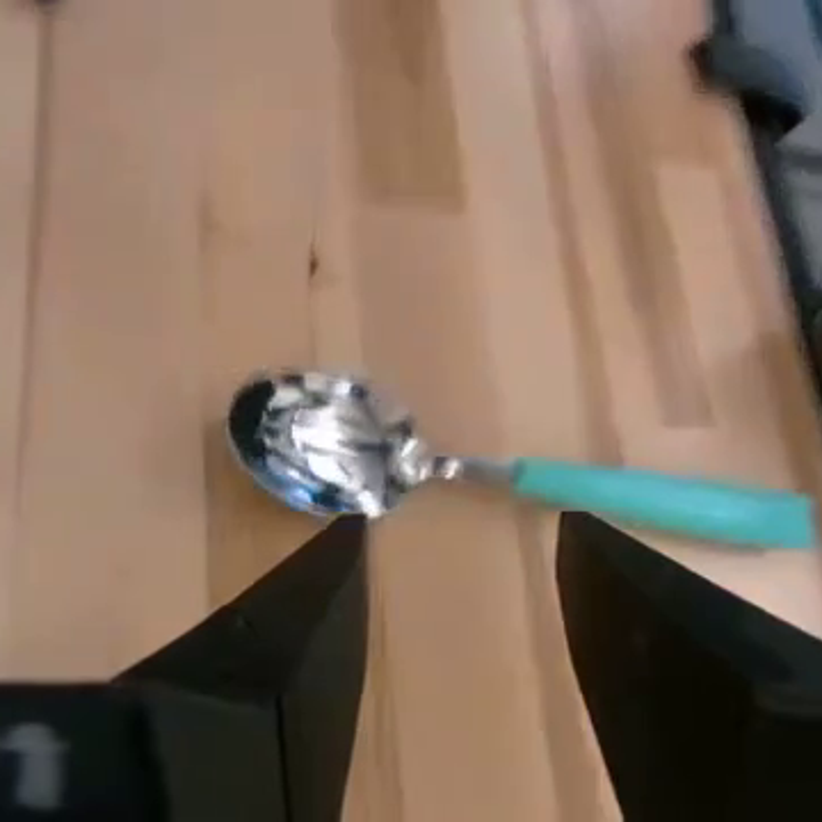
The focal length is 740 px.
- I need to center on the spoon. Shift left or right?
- Left
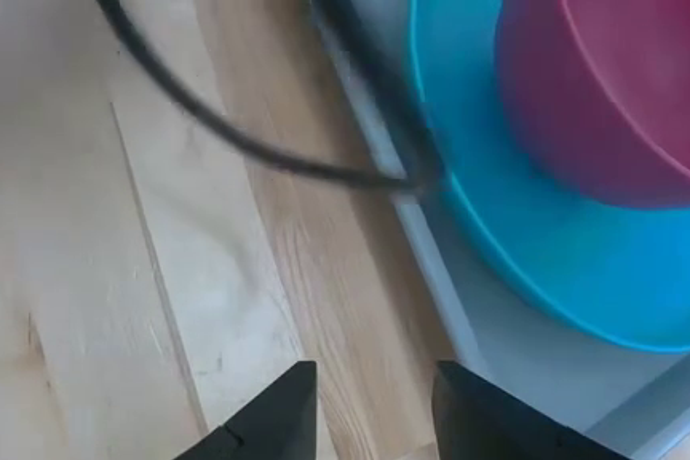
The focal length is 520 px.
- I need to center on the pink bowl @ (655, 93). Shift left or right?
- Right
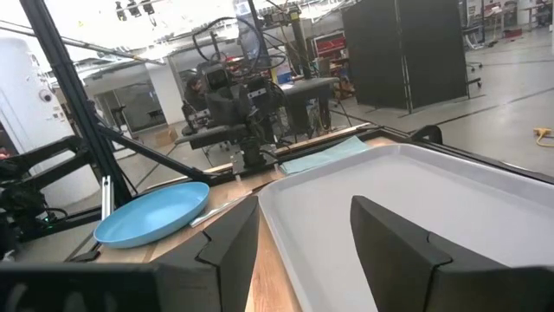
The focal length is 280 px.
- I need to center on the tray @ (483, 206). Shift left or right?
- Right
